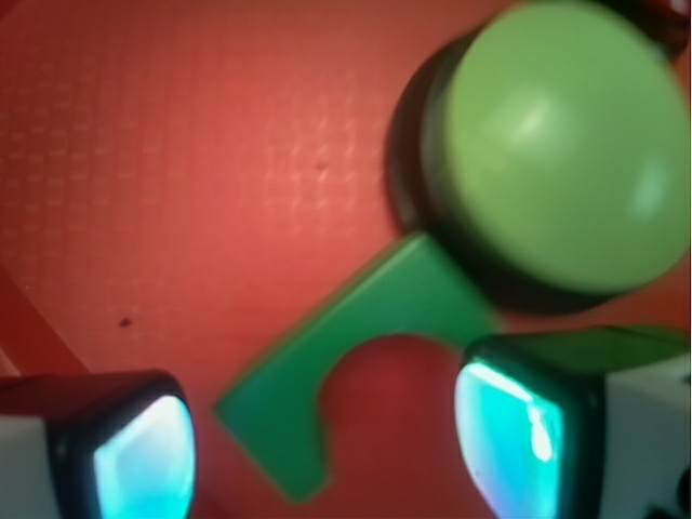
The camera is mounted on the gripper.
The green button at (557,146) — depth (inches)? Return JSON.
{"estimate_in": 2.9}
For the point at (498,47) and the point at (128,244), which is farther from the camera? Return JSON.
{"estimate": "point at (128,244)"}
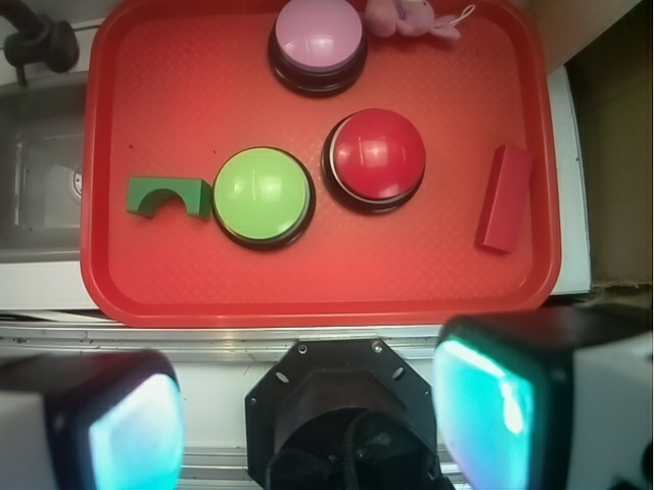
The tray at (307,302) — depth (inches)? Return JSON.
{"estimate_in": 11.4}
